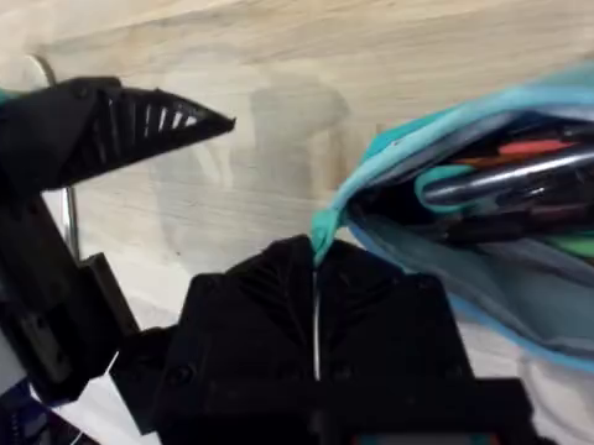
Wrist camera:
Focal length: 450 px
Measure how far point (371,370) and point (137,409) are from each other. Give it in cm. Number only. 17.2
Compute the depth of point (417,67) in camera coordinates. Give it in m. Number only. 0.268
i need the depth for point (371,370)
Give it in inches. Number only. 4.1
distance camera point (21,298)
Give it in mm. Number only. 198
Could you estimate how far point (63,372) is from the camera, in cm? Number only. 21.9
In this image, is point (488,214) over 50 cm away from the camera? Nope
